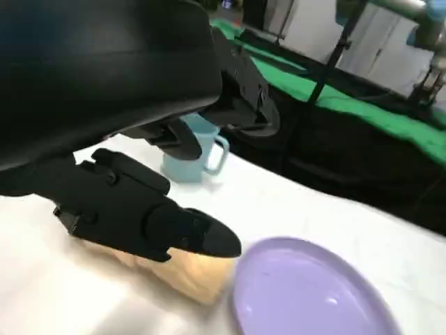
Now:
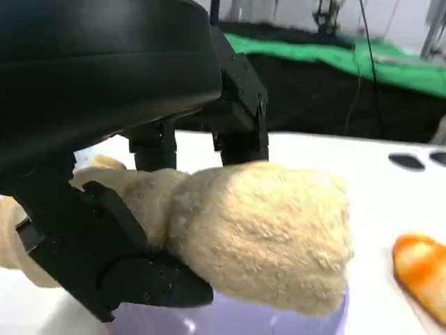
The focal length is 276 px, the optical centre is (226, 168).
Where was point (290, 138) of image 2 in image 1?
[367, 211]
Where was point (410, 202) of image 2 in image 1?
out of view
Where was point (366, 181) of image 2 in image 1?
[429, 279]
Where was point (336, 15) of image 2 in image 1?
[437, 92]
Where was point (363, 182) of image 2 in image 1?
[426, 279]
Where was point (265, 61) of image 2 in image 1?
[358, 125]
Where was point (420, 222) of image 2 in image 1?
out of view
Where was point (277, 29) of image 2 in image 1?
[373, 90]
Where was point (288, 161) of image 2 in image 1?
[362, 234]
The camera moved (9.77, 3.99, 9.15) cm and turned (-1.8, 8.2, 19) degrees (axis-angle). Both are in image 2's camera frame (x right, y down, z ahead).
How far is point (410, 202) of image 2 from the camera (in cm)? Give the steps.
Same point in image 1: out of view, so can't triangulate
Depth: about 35.1 cm
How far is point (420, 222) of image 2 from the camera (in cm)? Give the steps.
Same point in image 1: out of view, so can't triangulate
Depth: about 31.6 cm
